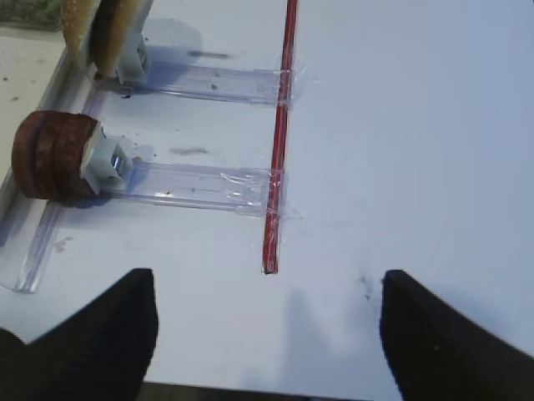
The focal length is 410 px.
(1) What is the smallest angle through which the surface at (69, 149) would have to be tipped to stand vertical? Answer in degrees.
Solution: 70 degrees
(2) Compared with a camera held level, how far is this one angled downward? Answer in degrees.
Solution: 63 degrees
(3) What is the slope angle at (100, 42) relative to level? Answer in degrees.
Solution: 67 degrees
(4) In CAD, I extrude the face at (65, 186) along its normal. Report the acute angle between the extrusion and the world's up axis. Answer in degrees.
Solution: 69 degrees
